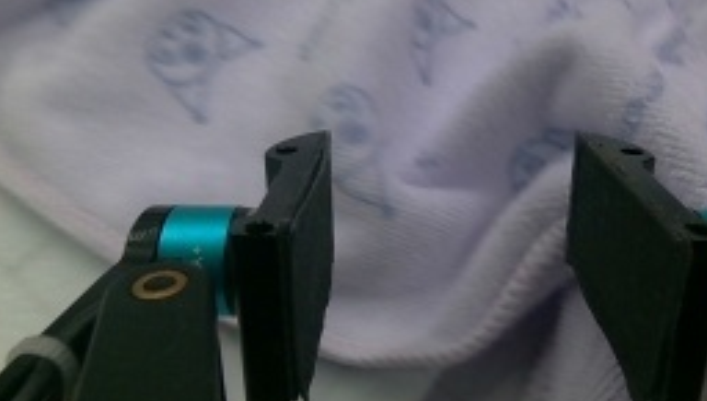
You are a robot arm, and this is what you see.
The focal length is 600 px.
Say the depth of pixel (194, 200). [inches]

approximately 5.3 inches

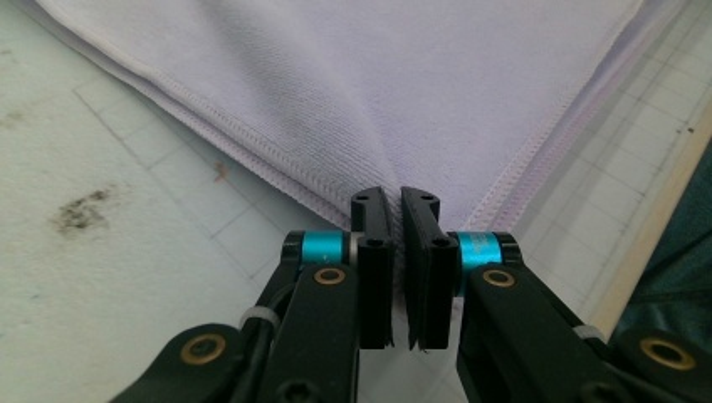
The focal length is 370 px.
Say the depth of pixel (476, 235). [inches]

approximately 3.4 inches

